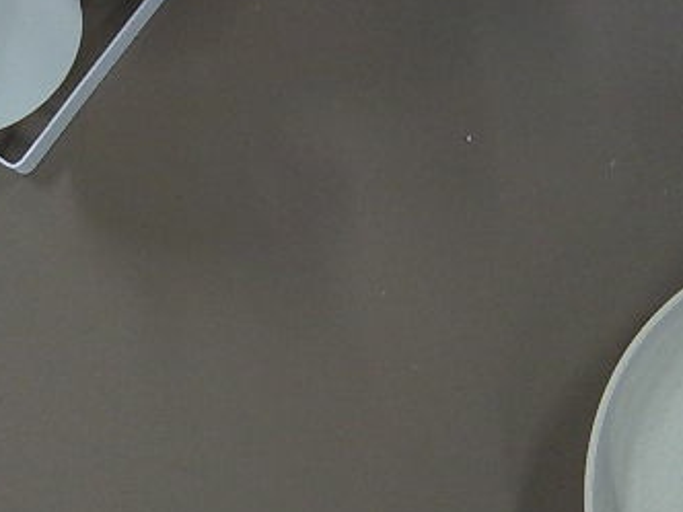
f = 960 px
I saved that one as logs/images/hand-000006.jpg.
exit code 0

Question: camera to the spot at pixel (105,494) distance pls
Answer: Approximately 0.384 metres.

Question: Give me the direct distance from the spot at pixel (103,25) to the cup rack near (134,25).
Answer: Approximately 0.014 metres.

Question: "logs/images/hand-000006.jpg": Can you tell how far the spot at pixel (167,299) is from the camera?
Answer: Approximately 0.393 metres.

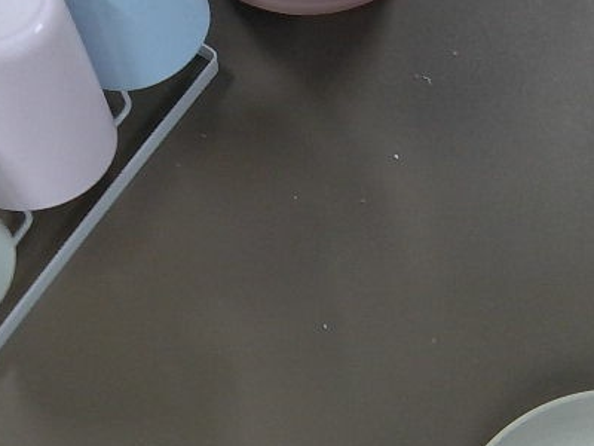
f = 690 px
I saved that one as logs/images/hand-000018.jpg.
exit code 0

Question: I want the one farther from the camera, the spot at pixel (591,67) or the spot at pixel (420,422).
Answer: The spot at pixel (591,67).

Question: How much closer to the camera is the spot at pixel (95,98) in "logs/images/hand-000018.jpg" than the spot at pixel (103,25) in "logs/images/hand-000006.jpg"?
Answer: 0.106 metres.

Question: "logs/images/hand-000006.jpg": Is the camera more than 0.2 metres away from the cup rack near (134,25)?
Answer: Yes.

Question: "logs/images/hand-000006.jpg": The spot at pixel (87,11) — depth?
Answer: Approximately 0.405 metres.

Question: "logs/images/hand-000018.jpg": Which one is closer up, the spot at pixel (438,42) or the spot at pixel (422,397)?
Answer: The spot at pixel (422,397).

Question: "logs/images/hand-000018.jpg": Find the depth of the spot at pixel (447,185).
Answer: Approximately 0.410 metres.

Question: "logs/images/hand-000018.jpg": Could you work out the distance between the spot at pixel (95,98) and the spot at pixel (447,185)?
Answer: Approximately 0.209 metres.

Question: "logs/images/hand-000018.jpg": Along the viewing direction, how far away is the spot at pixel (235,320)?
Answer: Approximately 0.376 metres.

